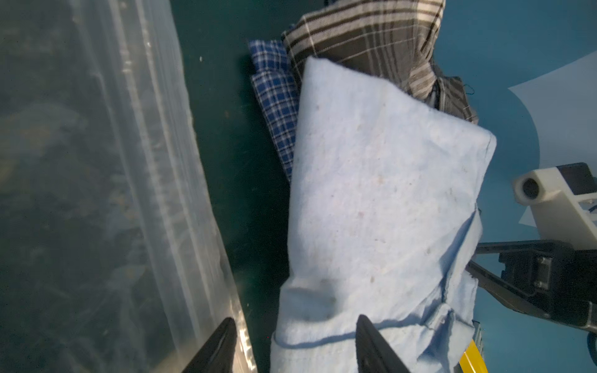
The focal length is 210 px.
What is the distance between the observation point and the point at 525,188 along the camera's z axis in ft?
0.749

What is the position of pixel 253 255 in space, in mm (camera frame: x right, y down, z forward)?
(-22, 33, 112)

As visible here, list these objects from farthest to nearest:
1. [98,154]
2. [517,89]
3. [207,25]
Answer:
1. [517,89]
2. [207,25]
3. [98,154]

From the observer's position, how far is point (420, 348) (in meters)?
0.141

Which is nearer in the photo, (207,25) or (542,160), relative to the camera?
(207,25)

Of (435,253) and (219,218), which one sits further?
(435,253)

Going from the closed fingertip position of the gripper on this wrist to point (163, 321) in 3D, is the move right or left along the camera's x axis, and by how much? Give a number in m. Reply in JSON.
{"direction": "left", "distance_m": 0.054}

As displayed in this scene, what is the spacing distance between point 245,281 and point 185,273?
31 millimetres

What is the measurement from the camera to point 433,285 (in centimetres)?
14.1

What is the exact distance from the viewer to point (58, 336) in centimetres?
6.6

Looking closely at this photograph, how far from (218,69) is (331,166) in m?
0.072

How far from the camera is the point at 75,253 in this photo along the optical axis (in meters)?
0.069

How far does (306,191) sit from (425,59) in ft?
0.445

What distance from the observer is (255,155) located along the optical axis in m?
0.113

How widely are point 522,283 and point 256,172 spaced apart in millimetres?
266

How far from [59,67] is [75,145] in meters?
0.024

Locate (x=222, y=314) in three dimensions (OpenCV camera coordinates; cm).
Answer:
(-3.5, 5.6, 10.1)

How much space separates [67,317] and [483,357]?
29.78 inches

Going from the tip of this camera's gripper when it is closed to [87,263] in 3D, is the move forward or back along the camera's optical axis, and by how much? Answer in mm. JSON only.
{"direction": "back", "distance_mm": 24}

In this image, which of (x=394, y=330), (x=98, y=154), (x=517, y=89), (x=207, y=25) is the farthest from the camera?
(x=517, y=89)

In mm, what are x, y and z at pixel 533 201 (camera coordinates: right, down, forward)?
(253, 12, 222)

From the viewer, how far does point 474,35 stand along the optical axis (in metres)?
0.279

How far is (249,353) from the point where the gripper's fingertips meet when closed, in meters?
0.041

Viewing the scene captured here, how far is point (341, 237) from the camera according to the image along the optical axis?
0.297 ft

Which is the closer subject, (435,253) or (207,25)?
(207,25)

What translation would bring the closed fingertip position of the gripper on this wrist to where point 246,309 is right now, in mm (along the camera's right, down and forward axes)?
(-26, 8, 14)

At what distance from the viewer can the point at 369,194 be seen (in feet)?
0.311
